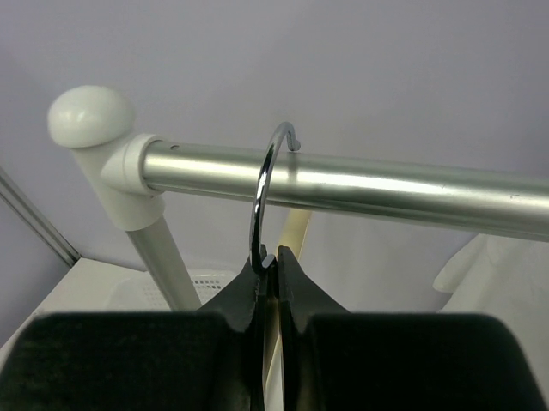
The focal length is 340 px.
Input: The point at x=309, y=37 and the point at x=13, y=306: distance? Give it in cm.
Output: 86.0 centimeters
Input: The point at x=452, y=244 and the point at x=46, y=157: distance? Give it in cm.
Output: 66.5 centimeters
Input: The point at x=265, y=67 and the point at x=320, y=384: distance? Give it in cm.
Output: 35.1 centimeters
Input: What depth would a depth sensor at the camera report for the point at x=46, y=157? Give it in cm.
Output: 59.0 centimeters
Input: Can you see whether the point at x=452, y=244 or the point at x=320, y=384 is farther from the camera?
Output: the point at x=452, y=244
